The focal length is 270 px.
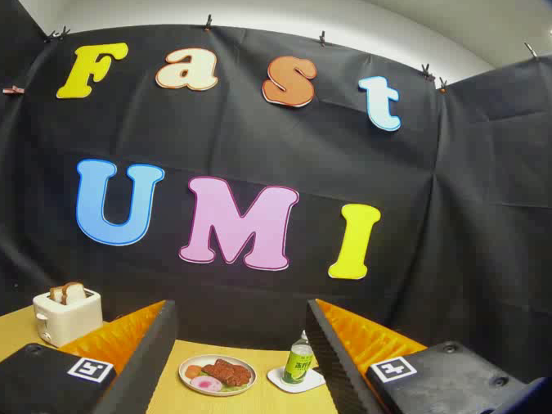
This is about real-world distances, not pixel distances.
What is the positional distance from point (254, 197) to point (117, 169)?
0.488 metres

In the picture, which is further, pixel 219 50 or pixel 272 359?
pixel 219 50

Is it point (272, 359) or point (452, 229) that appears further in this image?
point (452, 229)

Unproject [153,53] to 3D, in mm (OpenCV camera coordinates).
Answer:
(-468, -698, 812)

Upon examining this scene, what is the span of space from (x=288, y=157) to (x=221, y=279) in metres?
0.503

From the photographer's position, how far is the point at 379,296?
0.916 m

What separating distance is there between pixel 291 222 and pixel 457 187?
2.151ft

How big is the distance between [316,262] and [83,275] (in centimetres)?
84.9

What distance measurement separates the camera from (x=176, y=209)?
2.673ft

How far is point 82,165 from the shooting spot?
2.539 feet

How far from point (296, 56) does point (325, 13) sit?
42.7cm

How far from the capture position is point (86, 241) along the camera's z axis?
77.7 centimetres

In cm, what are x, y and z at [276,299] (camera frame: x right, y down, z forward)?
(0.6, 35.7, 85.1)

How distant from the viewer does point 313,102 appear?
2.865 ft

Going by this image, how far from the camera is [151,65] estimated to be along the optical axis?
0.810 m

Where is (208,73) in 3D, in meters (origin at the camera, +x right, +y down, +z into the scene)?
(-0.234, -0.554, 0.833)

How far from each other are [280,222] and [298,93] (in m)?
0.517

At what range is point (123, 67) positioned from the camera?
0.797m

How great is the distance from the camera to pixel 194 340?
0.806 metres

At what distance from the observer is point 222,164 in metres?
0.833
